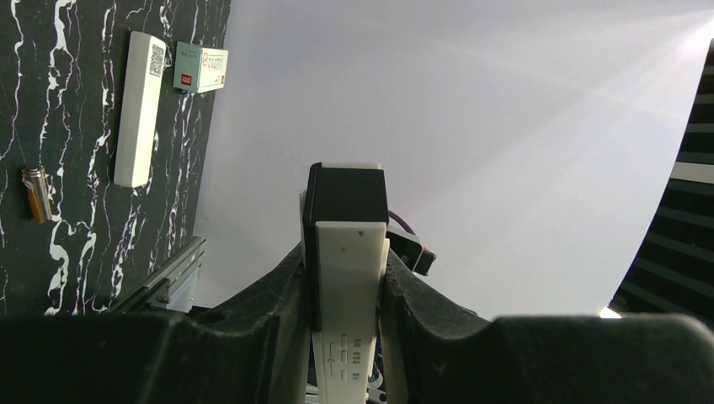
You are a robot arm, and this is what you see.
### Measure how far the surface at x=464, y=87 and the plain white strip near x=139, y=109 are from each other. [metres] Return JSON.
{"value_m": 0.595}

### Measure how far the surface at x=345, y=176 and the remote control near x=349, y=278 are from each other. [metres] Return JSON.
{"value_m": 0.030}

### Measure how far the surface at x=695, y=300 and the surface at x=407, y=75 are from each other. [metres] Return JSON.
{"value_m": 2.484}

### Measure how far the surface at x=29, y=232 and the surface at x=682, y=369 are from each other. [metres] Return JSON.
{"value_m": 0.354}

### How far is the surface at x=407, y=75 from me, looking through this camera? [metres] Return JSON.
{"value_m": 0.722}

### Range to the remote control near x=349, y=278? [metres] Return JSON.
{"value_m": 0.106}

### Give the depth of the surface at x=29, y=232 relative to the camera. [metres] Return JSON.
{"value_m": 0.265}

